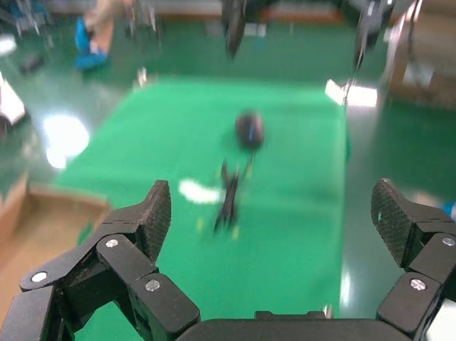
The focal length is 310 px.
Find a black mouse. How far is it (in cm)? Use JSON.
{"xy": [248, 125], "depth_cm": 66.2}
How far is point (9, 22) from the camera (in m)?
3.551
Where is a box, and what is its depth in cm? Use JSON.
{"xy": [28, 231], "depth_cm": 55.8}
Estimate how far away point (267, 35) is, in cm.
303.4
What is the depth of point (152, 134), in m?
0.718
